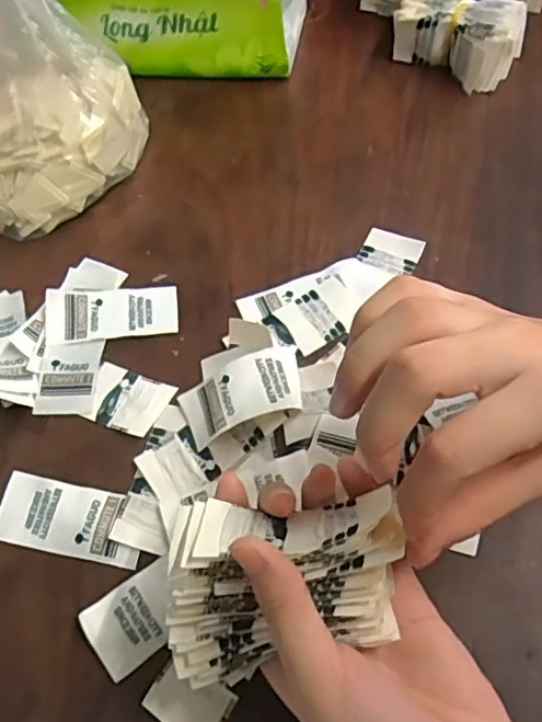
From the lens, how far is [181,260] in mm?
394

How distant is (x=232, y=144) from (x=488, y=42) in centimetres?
18.8

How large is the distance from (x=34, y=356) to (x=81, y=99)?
163 millimetres

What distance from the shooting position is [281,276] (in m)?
0.38

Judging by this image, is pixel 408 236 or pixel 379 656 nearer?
pixel 379 656

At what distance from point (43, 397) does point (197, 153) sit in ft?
0.68

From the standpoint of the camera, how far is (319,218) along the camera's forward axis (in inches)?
15.91

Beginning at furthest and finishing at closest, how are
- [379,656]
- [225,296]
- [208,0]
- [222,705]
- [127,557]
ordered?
[208,0] → [225,296] → [127,557] → [222,705] → [379,656]

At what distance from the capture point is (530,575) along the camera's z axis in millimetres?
288

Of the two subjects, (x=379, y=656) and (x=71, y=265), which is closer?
(x=379, y=656)

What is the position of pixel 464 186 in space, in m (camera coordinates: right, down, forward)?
(0.126, -0.113, 0.409)

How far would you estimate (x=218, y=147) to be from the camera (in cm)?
44.5

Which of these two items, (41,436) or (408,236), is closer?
(41,436)

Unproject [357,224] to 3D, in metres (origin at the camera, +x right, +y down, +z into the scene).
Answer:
(0.055, -0.087, 0.400)

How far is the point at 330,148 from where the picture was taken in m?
0.43

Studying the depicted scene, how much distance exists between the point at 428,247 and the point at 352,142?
0.346 feet

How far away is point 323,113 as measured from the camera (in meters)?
0.45

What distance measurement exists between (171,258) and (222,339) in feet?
0.24

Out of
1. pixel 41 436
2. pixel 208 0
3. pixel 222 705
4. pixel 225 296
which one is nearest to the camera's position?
pixel 222 705

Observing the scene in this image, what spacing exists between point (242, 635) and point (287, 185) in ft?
0.95

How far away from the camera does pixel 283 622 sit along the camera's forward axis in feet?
0.71

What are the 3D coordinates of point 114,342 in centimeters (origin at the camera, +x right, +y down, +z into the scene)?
(-9.2, -1.1, 36.7)

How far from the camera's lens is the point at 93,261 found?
1.307 ft
